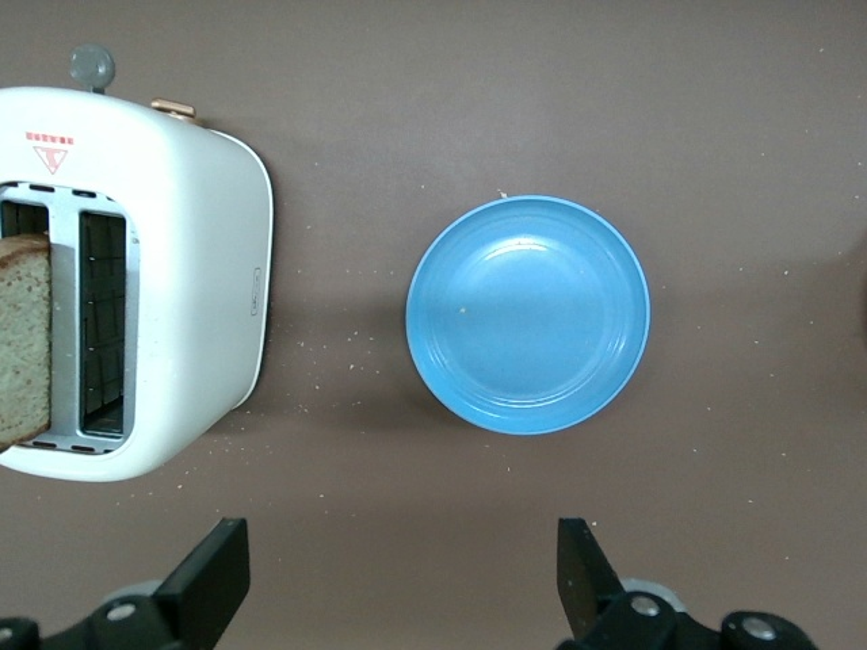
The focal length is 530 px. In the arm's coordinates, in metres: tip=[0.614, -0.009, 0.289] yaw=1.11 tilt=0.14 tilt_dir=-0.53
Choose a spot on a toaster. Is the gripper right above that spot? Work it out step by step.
Toaster: at (152, 203)
Going straight down, the gripper lands at: (428, 330)
Gap right in the image ≈ -0.141 m
Gap up in the image ≈ 0.104 m
Image right, in the arm's axes = (cos(yaw), sin(yaw)) = (cos(1.11), sin(1.11)) = (0.445, 0.896)
Image up, in the arm's axes = (-sin(yaw), cos(yaw)) = (-0.896, 0.445)
Move = gap right · image right + gap up · image up = -0.141 · (0.445, 0.896) + 0.104 · (-0.896, 0.445) = (-0.156, -0.080) m
New position = tip + move = (0.614, -0.009) + (-0.156, -0.080) = (0.458, -0.089) m
Length of the move = √((-0.156)² + (-0.080)²) = 0.175 m
Lined up (within 0.02 m)? 0.175 ≥ 0.02, so no
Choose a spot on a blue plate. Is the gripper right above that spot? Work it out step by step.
Blue plate: at (529, 305)
Going straight down, the gripper lands at: (428, 330)
Gap right in the image ≈ 0.085 m
Gap up in the image ≈ 0.019 m
Image right, in the arm's axes = (cos(yaw), sin(yaw)) = (cos(1.11), sin(1.11)) = (0.445, 0.896)
Image up, in the arm's axes = (-sin(yaw), cos(yaw)) = (-0.896, 0.445)
Move = gap right · image right + gap up · image up = 0.085 · (0.445, 0.896) + 0.019 · (-0.896, 0.445) = (0.021, 0.085) m
New position = tip + move = (0.614, -0.009) + (0.021, 0.085) = (0.635, 0.076) m
Length of the move = √(0.021² + 0.085²) = 0.088 m
Lined up (within 0.02 m)? 0.088 ≥ 0.02, so no
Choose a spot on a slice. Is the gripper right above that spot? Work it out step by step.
Slice: at (25, 267)
Going straight down, the gripper lands at: (428, 330)
Gap right in the image ≈ -0.203 m
Gap up in the image ≈ 0.073 m
Image right, in the arm's axes = (cos(yaw), sin(yaw)) = (cos(1.11), sin(1.11)) = (0.445, 0.896)
Image up, in the arm's axes = (-sin(yaw), cos(yaw)) = (-0.896, 0.445)
Move = gap right · image right + gap up · image up = -0.203 · (0.445, 0.896) + 0.073 · (-0.896, 0.445) = (-0.156, -0.149) m
New position = tip + move = (0.614, -0.009) + (-0.156, -0.149) = (0.458, -0.158) m
Length of the move = √((-0.156)² + (-0.149)²) = 0.216 m
Lined up (within 0.02 m)? 0.216 ≥ 0.02, so no
